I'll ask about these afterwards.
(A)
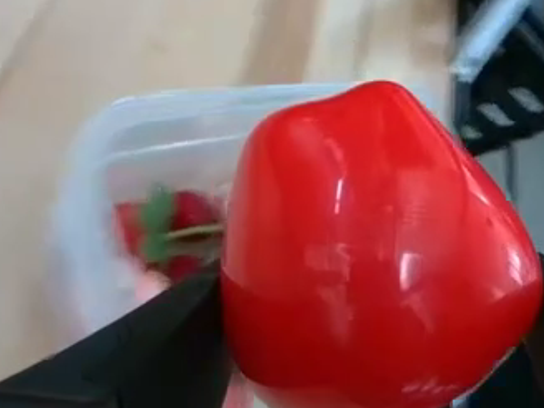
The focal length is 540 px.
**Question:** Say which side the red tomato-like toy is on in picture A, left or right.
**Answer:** right

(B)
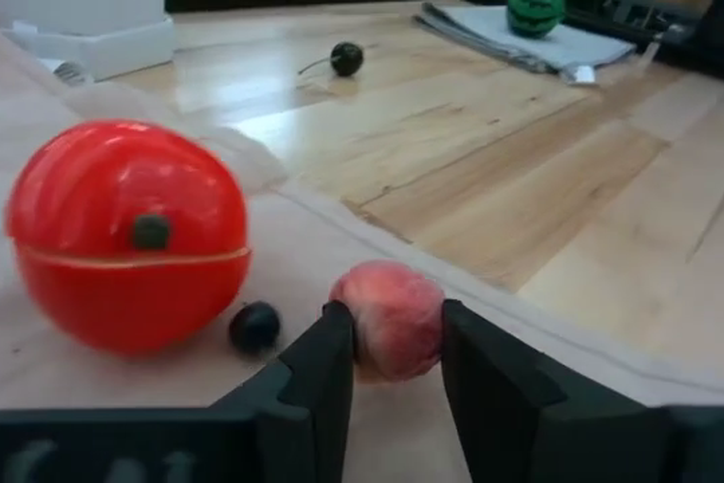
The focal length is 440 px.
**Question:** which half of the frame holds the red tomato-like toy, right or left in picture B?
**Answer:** left

